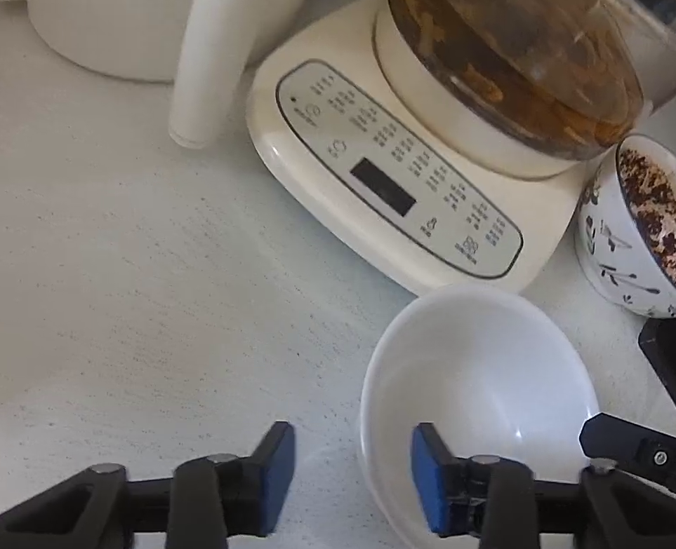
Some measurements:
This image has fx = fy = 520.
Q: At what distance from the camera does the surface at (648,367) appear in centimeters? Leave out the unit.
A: 30.6
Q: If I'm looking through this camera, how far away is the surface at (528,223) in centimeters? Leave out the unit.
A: 25.6
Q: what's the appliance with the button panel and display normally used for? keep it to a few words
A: heating water or brewing tea
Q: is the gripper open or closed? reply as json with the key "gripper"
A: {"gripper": "open"}
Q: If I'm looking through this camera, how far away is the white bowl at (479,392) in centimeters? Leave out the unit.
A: 24.3
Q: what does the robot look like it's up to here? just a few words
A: reaching to grasp the white bowl
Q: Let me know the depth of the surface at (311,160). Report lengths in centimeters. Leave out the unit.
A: 22.0
